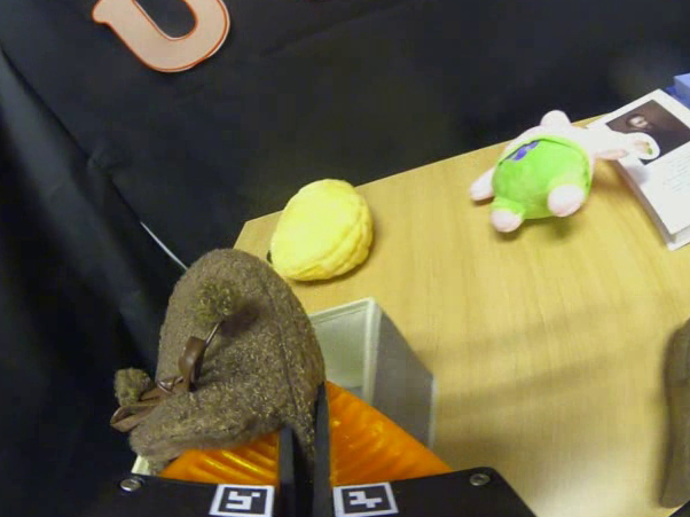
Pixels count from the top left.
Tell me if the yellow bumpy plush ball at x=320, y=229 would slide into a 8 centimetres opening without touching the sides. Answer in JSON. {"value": false}
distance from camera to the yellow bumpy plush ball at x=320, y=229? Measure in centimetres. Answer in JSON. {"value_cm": 49.9}
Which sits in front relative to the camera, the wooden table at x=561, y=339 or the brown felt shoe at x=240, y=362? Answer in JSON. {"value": "brown felt shoe"}
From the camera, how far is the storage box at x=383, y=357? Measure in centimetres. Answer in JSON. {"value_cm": 23.2}
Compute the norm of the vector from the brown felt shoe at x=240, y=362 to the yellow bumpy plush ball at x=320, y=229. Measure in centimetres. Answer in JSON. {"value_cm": 37.9}
